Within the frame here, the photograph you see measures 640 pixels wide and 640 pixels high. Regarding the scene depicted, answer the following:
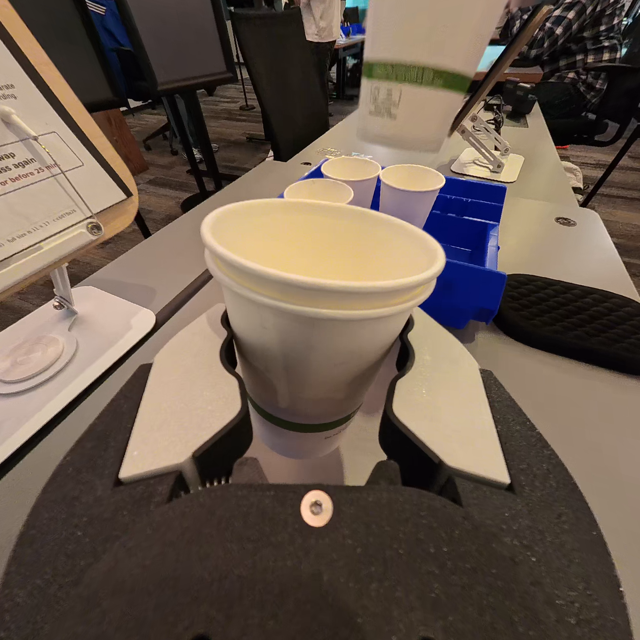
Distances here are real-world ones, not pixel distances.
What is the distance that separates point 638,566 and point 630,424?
124mm

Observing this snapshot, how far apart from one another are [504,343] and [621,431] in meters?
0.122

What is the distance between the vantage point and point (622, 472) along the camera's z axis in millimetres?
234

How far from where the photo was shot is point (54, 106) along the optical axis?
0.227 meters

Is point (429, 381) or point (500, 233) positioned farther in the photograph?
point (500, 233)

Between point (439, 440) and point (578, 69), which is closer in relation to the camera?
point (439, 440)

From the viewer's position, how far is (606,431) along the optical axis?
25.6 centimetres

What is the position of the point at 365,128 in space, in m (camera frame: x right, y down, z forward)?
(0.030, -0.127, 0.178)

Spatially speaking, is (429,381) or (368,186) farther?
(368,186)

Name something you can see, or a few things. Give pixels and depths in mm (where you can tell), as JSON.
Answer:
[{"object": "tilted tablet stand", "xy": [485, 152], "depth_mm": 711}, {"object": "blue plastic bin", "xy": [464, 263]}, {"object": "grey worktop", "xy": [554, 433], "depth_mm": 255}, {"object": "white stand", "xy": [69, 329], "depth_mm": 337}, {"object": "single white paper cup", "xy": [412, 86], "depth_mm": 154}]

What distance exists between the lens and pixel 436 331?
0.347 feet

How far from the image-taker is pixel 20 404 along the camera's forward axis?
27.3cm

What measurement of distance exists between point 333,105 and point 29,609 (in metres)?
5.286

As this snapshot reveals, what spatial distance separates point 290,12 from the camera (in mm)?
1009

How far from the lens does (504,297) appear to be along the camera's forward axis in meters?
0.351

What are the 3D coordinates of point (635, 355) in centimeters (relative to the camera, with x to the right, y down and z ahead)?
(33.8, 3.8, 28.8)

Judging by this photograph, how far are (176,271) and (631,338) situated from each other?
1.955 feet

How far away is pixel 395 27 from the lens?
0.143 meters
